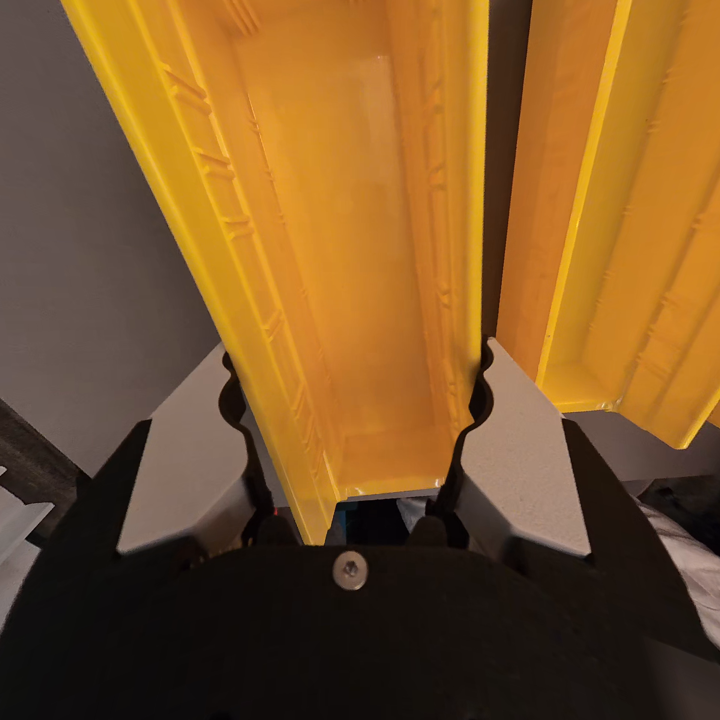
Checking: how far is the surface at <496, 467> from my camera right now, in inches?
Around 2.8 in.

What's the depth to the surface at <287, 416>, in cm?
Around 15.7 cm.

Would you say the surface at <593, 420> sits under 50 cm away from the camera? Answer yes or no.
Yes.

